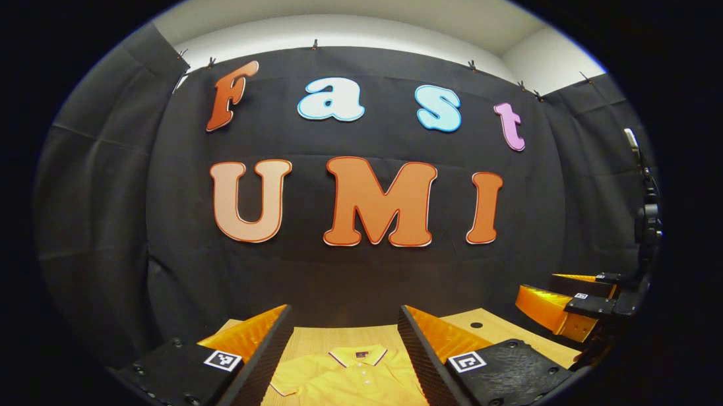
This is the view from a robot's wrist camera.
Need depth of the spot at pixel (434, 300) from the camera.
Around 73.5 cm.
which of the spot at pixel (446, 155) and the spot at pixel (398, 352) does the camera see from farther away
The spot at pixel (446, 155).
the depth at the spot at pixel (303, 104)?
Around 68.2 cm.
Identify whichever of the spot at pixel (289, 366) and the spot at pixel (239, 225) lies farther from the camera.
The spot at pixel (239, 225).
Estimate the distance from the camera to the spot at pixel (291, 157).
Around 67.1 cm.
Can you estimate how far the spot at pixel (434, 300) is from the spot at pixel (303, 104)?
Around 99.8 cm.
